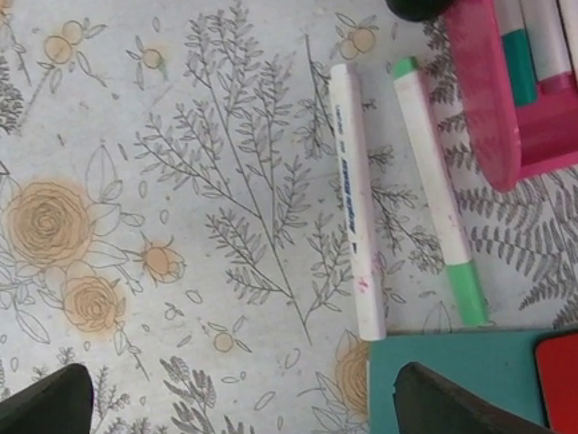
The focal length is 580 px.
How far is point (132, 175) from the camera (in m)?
0.263
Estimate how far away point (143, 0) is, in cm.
25.1
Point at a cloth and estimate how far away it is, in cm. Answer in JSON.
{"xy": [207, 242], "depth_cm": 26.8}
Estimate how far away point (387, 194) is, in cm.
26.4
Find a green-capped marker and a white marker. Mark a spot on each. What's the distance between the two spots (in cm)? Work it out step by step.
Green-capped marker: at (434, 175), depth ≈ 25.3 cm
White marker: at (354, 202), depth ≈ 25.4 cm
Difference in the image plane ≈ 3.7 cm
Depth difference = 25.4 - 25.3 = 0.1 cm
Straight-line distance = √(difference in the image plane² + depth difference²) = √(3.7² + 0.1²) = 3.7 cm
